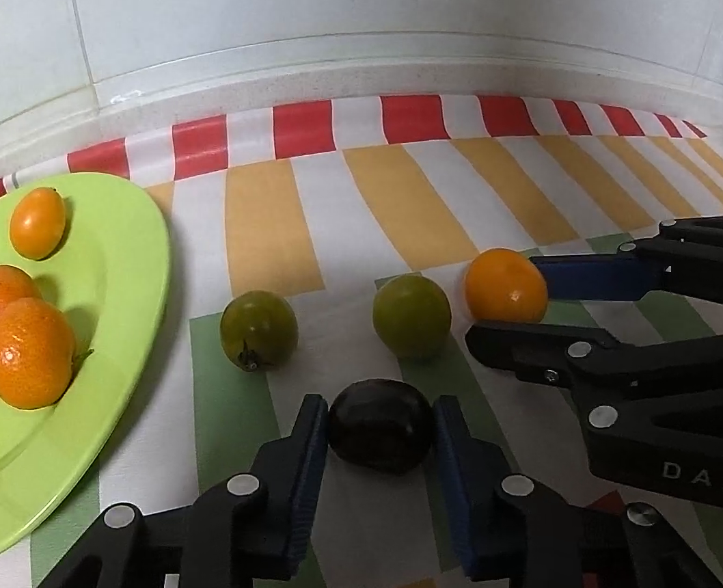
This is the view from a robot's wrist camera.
- the spot at pixel <498, 264> distance to camera: 5.7 inches.
- the dark fruit near <381, 435> depth estimate: 4.3 inches.
- closest to lens, the spot at pixel <158, 27> or the green plate near <125, 274>: The green plate near <125, 274>.
- closer to camera (the spot at pixel <221, 149> vs the spot at pixel <296, 528>): The spot at pixel <296, 528>.
- nearer the camera, the spot at pixel <421, 184> or the spot at pixel <216, 491>: The spot at pixel <216, 491>.
- range to the spot at pixel <479, 179>: 8.9 inches.
- straight-line distance the dark fruit near <381, 435> to the green plate near <125, 274>: 4.8 inches.
